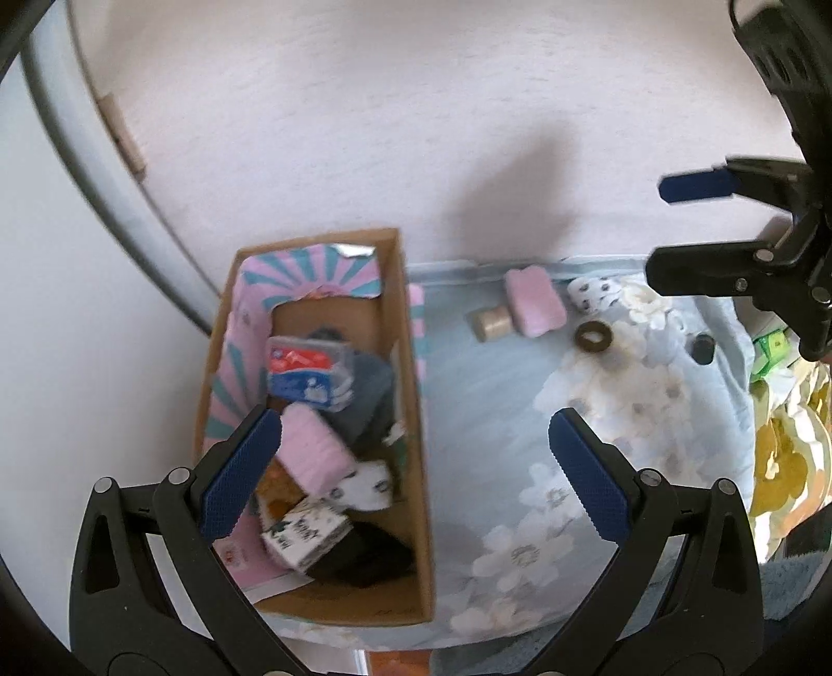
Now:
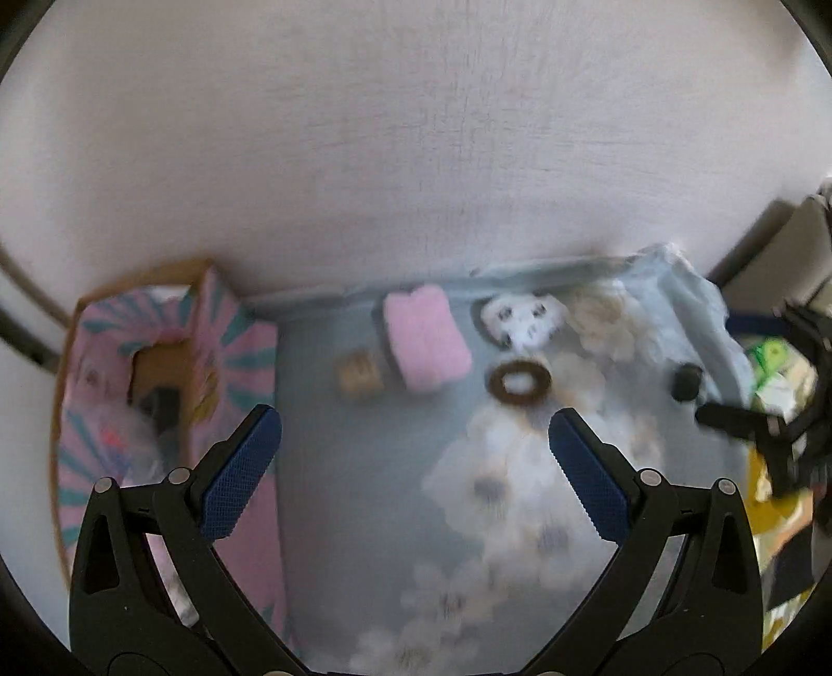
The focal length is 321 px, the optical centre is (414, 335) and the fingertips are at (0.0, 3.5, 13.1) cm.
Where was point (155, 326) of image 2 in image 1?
[315, 281]
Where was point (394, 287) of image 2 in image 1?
[512, 265]
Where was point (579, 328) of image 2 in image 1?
[627, 305]
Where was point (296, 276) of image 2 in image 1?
[445, 251]
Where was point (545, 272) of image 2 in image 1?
[607, 263]
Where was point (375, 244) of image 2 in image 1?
[499, 234]
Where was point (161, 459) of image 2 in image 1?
[353, 377]
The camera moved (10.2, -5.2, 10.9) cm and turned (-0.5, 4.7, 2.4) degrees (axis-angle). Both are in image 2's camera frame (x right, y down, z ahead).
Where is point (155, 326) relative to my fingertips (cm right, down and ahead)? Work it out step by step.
Same point in image 1: (315, 281)
Lens distortion: too large to triangulate
Depth ≈ 22.9 cm
Right of the camera ≈ -24.4 cm
Down from the camera ≈ -0.8 cm
Offset = (right, down, depth) − fingertips = (-24.4, -0.8, 22.9) − (0.0, 3.5, 13.1) = (-24.4, -4.3, 9.8) cm
Between the fingers? no
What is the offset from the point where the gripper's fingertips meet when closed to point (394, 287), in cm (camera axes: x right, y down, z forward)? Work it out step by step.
Same point in image 1: (512, 265)
Lens distortion: too large to triangulate
Depth ≈ 27.4 cm
Right of the camera = (x − centre x) × depth / focal length = (394 − 414) × 27.4 / 321 = -1.7 cm
Down from the camera = (y − centre y) × depth / focal length = (287 − 335) × 27.4 / 321 = -4.1 cm
Offset = (right, down, depth) − fingertips = (-1.7, -4.1, 27.4) − (0.0, 3.5, 13.1) = (-1.7, -7.6, 14.3) cm
Between the fingers? no
